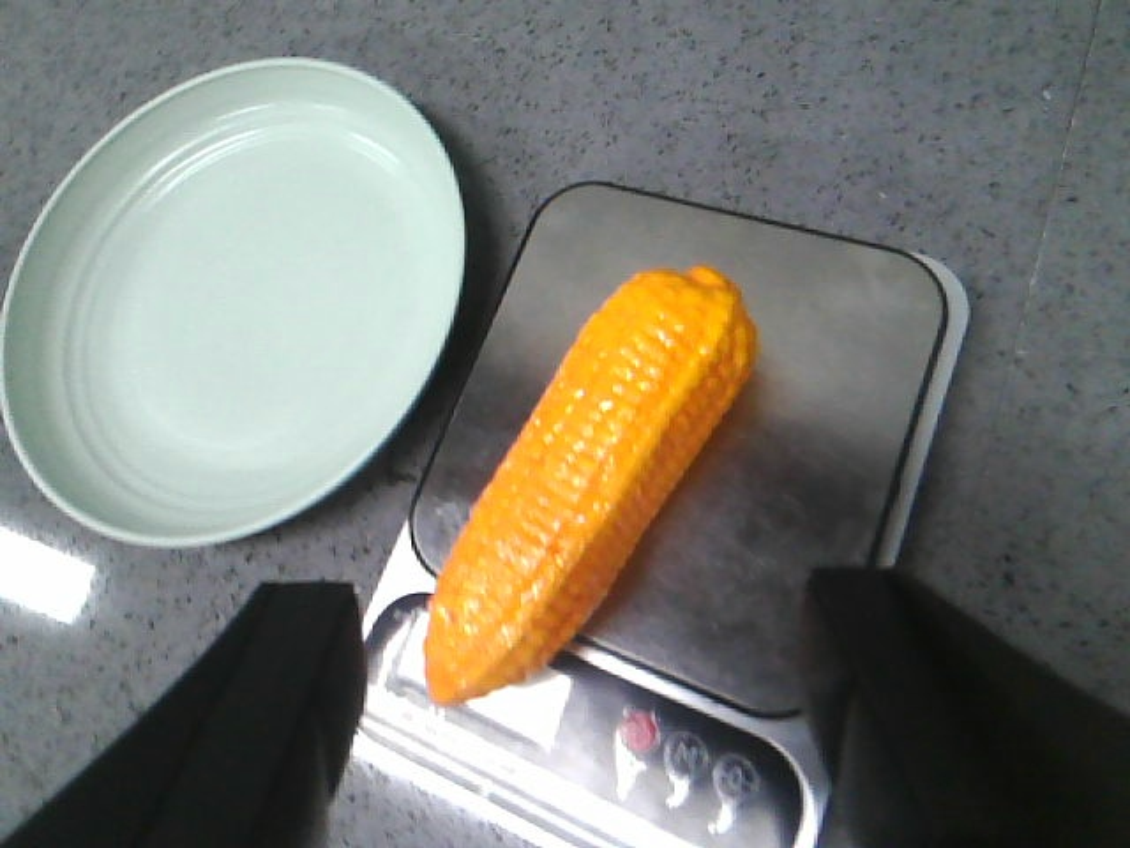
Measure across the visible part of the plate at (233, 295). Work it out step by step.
True span ≈ 19.9 cm
Opposite edges: (44, 490), (419, 114)
Apparent span = √((419 - 44)² + (490 - 114)²) = 531 px
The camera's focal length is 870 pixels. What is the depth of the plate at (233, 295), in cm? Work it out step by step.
Depth = focal length × true span / apparent span = 870 × 19.9 / 531 = 32.6 cm
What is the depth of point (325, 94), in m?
0.361
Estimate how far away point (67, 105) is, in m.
0.424
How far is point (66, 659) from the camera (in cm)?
33.2
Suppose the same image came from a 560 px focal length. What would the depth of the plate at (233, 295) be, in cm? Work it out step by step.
Depth = focal length × true span / apparent span = 560 × 19.9 / 531 = 21.0 cm
